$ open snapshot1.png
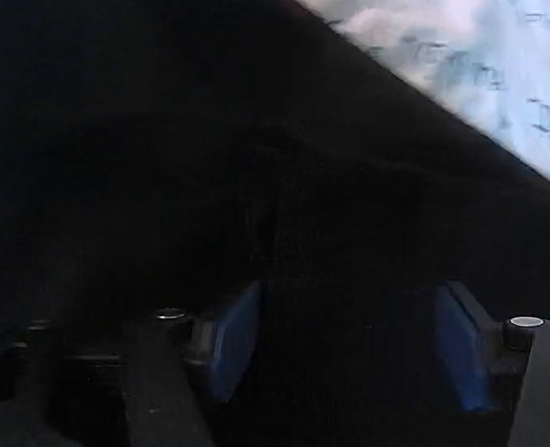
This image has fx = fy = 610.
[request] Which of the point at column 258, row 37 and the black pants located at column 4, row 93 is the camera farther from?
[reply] The point at column 258, row 37
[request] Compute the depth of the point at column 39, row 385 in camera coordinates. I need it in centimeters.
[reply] 8.1 cm
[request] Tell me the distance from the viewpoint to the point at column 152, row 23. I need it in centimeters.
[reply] 14.9 cm
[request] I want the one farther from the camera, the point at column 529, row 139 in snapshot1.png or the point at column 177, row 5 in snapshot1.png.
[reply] The point at column 529, row 139 in snapshot1.png
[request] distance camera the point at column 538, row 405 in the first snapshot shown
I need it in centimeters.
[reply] 7.3 cm
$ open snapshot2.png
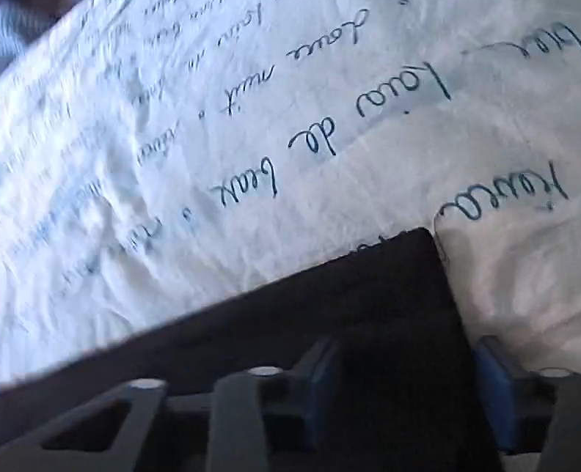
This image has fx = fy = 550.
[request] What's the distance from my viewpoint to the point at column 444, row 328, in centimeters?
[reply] 13.5 cm
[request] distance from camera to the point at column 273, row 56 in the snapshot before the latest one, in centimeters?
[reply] 17.2 cm
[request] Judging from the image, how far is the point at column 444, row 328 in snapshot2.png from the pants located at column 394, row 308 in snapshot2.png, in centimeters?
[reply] 1.7 cm
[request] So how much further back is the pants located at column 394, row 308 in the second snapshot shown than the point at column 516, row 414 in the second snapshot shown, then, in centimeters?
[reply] 6.4 cm
